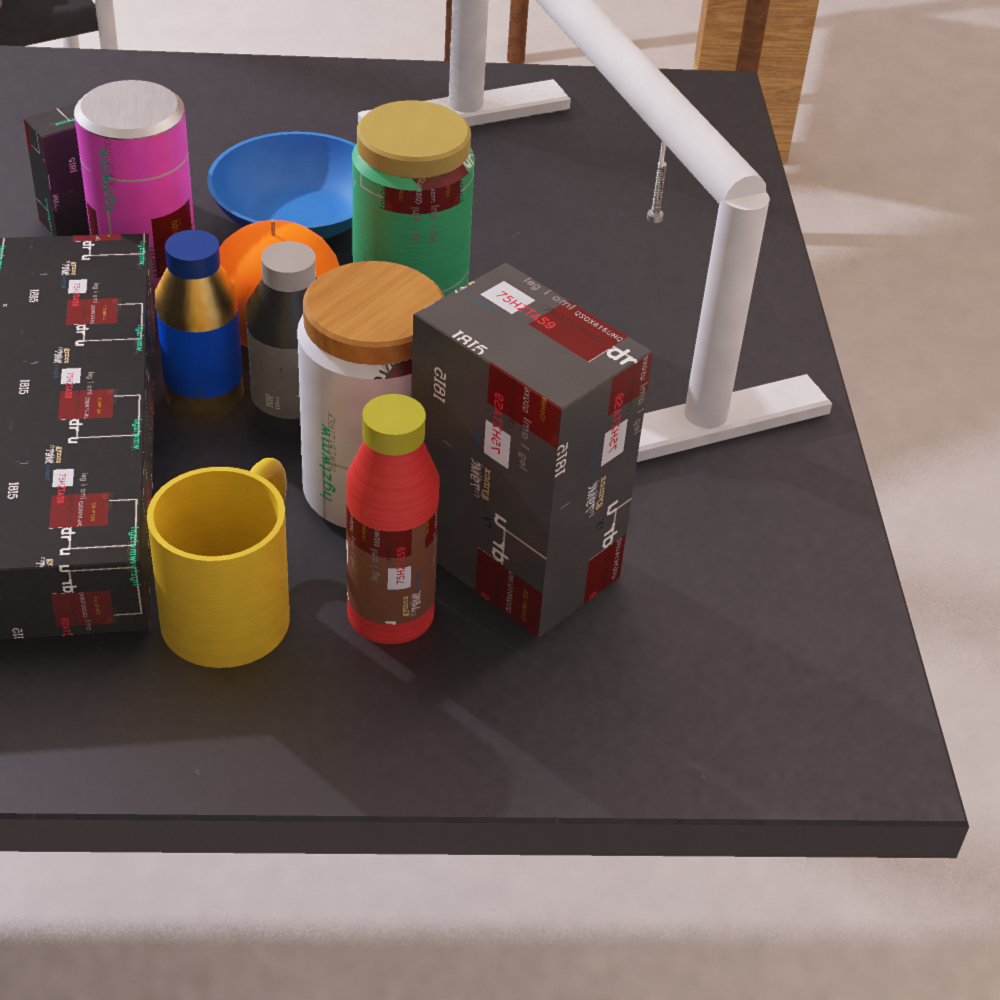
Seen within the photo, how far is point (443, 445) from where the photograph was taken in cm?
86.5

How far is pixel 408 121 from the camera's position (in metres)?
1.024

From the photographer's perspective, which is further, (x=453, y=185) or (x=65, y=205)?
(x=65, y=205)

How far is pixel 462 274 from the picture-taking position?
1.072 m

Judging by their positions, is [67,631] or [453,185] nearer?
[67,631]

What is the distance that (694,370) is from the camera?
0.984 metres

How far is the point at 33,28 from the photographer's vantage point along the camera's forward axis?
6.355 ft

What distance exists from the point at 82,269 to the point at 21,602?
10.02 inches

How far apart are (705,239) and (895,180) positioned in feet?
4.457

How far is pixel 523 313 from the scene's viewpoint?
833 millimetres

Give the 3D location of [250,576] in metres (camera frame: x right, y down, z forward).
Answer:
(-0.122, 0.037, 0.825)

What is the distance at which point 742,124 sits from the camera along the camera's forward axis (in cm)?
128.6

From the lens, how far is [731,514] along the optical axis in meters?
0.967

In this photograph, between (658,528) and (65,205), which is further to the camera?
(65,205)

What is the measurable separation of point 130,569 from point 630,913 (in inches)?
31.50

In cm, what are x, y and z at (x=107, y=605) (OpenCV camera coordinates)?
(-20.0, 5.4, 86.1)

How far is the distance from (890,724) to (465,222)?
1.335ft
